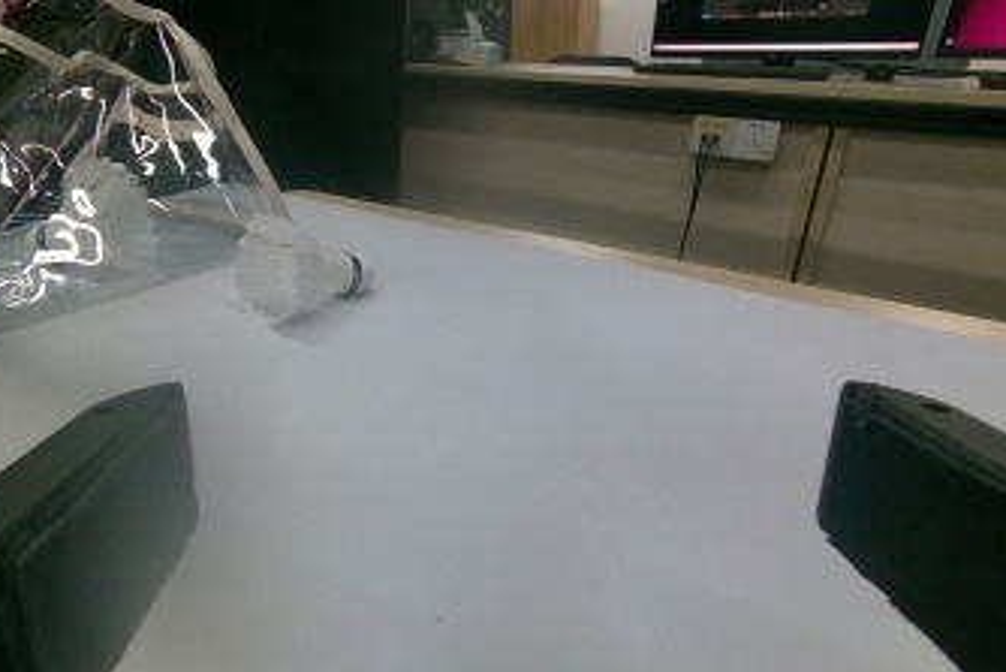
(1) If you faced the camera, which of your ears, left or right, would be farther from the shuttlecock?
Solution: Left
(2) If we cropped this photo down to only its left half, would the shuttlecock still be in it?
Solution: Yes
